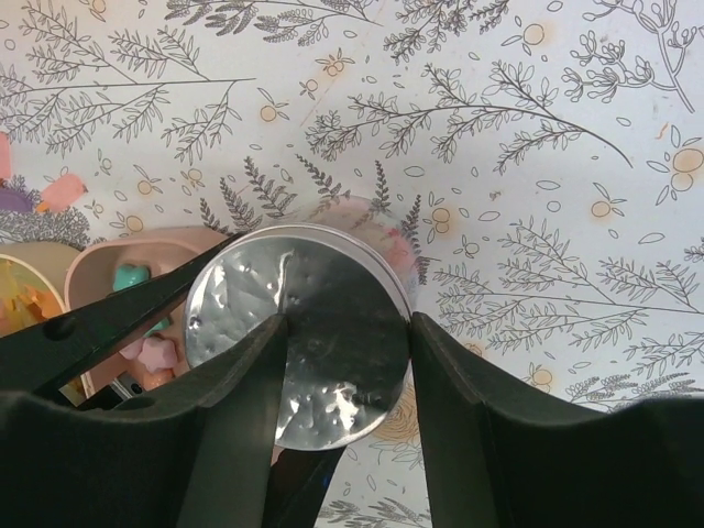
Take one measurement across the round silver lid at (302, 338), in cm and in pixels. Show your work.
Real size ≈ 8.0 cm
Endpoints: (215, 258), (385, 415)
Apparent size = √((385 − 215)² + (415 − 258)²) = 231 px
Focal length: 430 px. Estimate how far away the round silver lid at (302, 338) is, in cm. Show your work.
Depth = focal length × real size ÷ apparent size = 430 × 8.0 ÷ 231 = 14.9 cm
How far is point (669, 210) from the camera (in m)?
0.21
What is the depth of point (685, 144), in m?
0.20
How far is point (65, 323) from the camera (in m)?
0.14
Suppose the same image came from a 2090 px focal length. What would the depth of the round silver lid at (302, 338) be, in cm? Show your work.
Depth = focal length × real size ÷ apparent size = 2090 × 8.0 ÷ 231 = 72.4 cm
